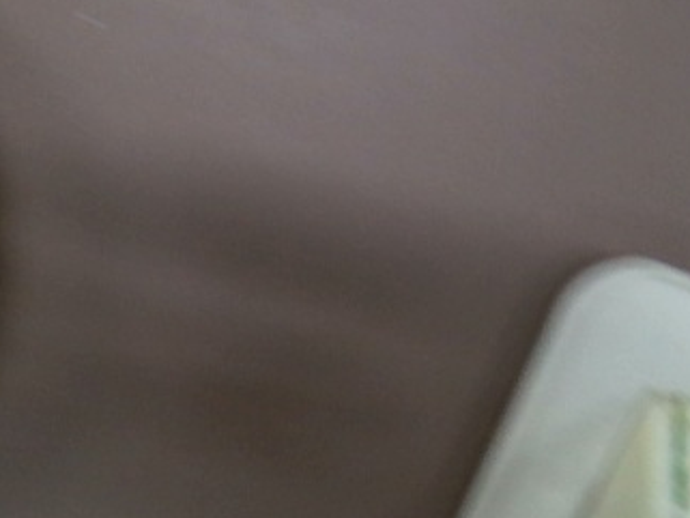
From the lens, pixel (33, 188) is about 373 mm away.
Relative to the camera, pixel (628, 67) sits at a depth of 375 mm.
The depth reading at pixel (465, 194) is 384 mm.
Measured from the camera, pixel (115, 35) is 362 mm away.
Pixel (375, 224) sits 385 mm from the camera.
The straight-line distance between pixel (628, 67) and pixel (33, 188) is 269 mm.
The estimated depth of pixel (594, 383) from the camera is 400 mm.
